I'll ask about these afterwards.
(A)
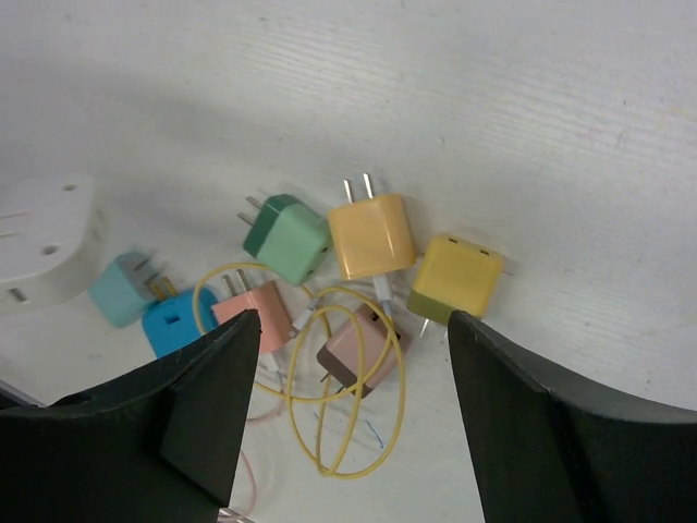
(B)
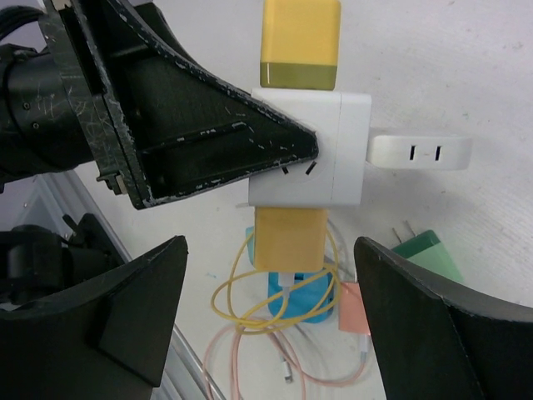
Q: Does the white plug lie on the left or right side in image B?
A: Right.
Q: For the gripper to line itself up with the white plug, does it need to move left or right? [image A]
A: Left.
